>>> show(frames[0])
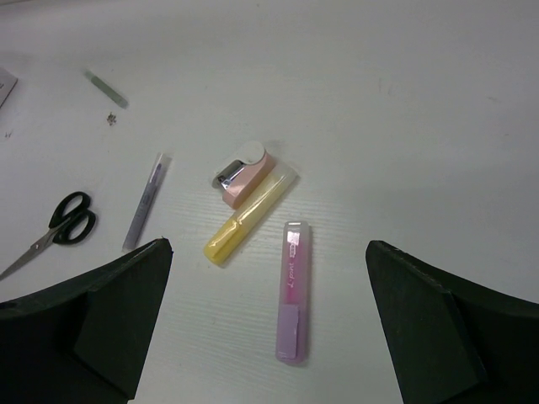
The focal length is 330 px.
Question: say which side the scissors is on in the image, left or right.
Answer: left

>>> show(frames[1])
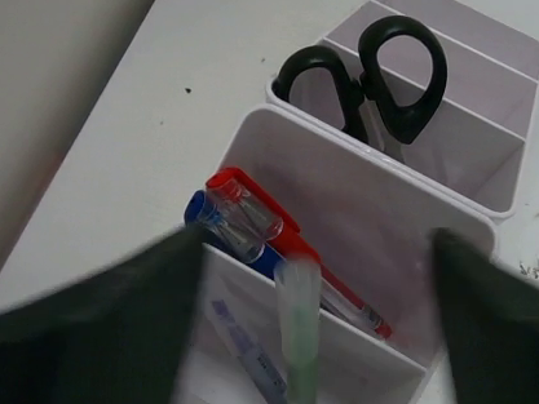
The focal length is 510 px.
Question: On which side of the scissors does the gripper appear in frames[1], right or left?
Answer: left

